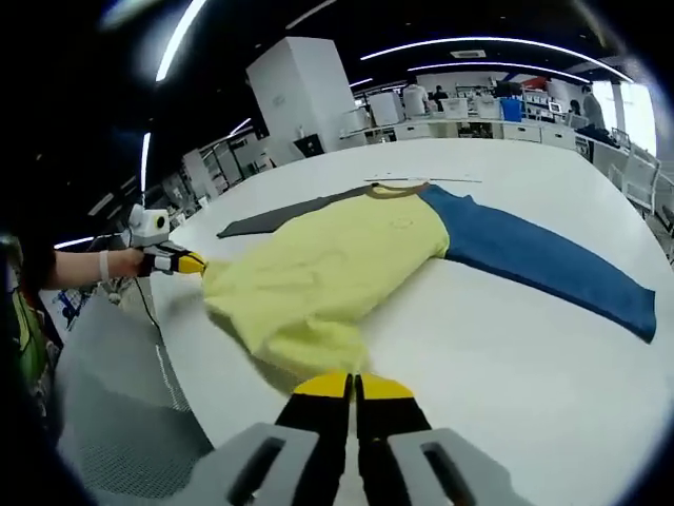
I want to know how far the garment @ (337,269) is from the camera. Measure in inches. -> 10.1
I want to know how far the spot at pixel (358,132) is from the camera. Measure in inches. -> 88.9
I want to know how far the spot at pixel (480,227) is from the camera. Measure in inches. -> 10.1
